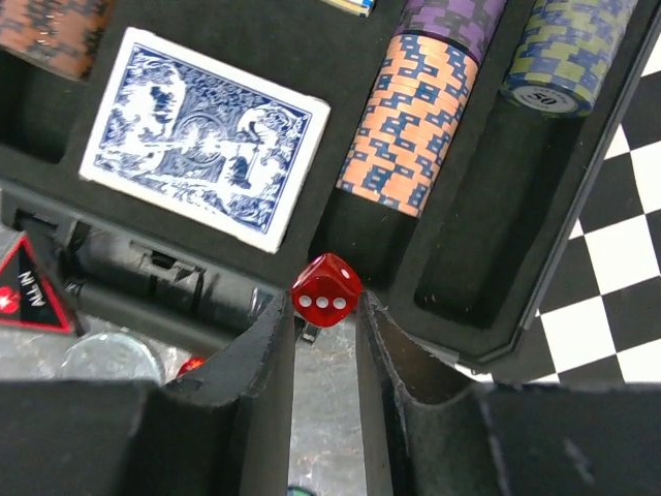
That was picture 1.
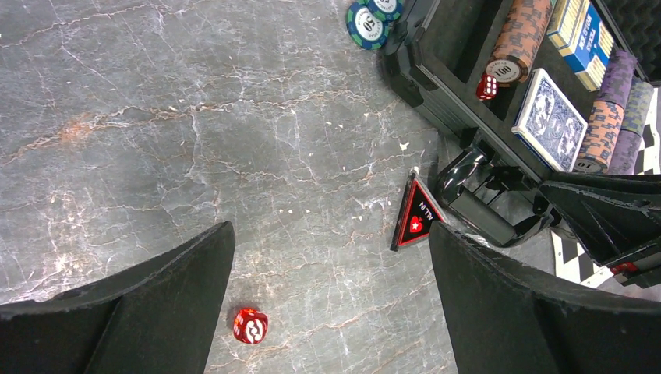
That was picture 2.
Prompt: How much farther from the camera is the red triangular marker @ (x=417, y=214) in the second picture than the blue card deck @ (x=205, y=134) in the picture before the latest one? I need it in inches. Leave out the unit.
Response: 4.3

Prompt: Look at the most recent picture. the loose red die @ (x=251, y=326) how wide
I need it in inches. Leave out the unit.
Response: 0.9

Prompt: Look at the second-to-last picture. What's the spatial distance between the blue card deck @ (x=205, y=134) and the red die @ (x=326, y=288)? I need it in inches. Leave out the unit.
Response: 3.5

